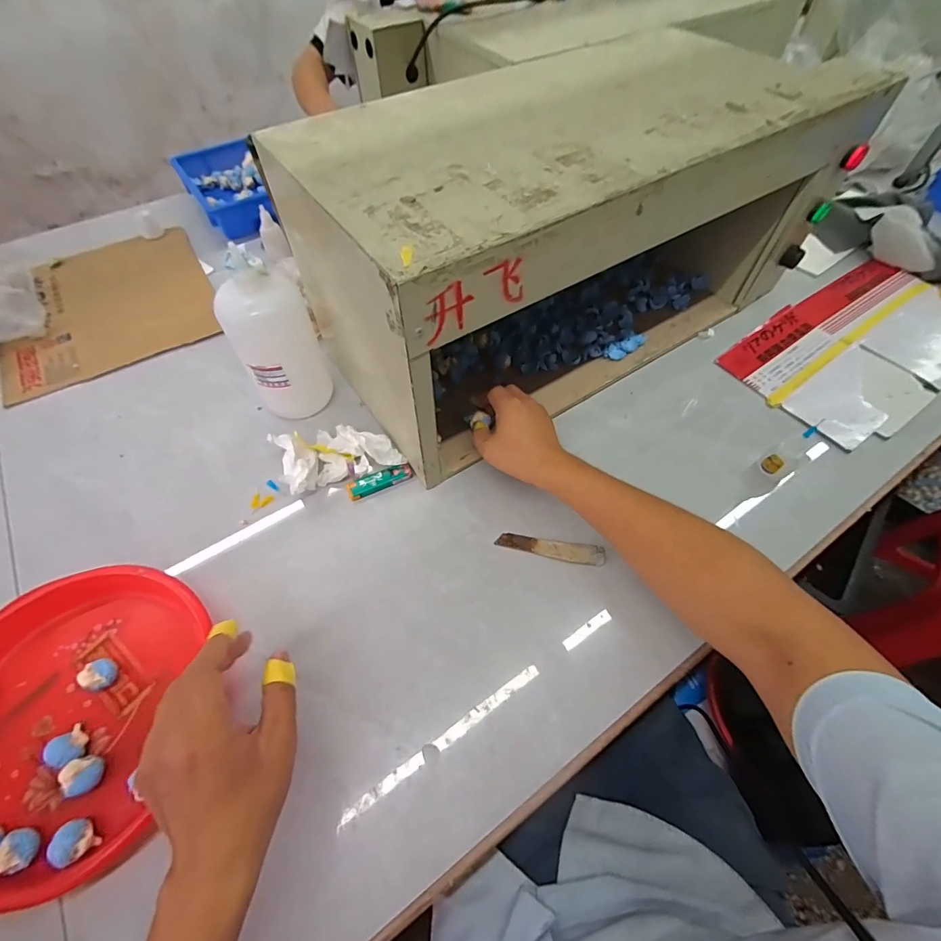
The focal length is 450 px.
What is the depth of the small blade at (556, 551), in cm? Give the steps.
Edge pixels: (494, 541), (605, 558)
Real size: about 12.6 cm
Size in pixels = sqrt((605 - 494)^2 + (558 - 541)^2) = 112 px
Depth = focal length * real size / size in pixels = 450 * 12.6 / 112 = 50.6 cm
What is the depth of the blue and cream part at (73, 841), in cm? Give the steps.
Edge pixels: (47, 862), (94, 825)
Real size: about 4.8 cm
Size in pixels = sqrt((94 - 47)^2 + (862 - 825)^2) = 60 px
Depth = focal length * real size / size in pixels = 450 * 4.8 / 60 = 36.0 cm
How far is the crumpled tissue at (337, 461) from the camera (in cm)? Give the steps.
Edge pixels: (277, 479), (397, 448)
Real size: about 15.1 cm
Size in pixels = sqrt((397 - 277)^2 + (479 - 448)^2) = 124 px
Depth = focal length * real size / size in pixels = 450 * 15.1 / 124 = 54.8 cm
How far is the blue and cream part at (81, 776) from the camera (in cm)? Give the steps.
Edge pixels: (57, 781), (105, 763)
Real size: about 4.3 cm
Size in pixels = sqrt((105 - 57)^2 + (781 - 763)^2) = 51 px
Depth = focal length * real size / size in pixels = 450 * 4.3 / 51 = 37.9 cm
